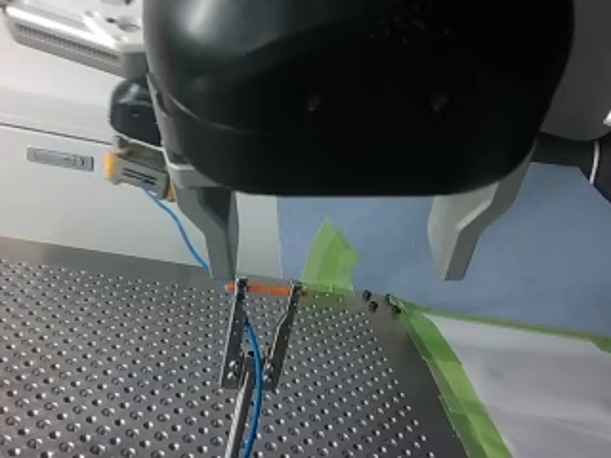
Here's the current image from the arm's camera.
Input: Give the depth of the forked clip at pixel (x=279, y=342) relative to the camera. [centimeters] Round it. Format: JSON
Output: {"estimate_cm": 30}
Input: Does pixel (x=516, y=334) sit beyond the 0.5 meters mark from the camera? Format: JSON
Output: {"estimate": true}
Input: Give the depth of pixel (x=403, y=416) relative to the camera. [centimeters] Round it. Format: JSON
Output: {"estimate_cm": 50}
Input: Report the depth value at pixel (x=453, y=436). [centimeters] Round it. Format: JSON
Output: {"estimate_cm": 49}
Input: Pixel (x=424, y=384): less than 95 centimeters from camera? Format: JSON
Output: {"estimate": true}
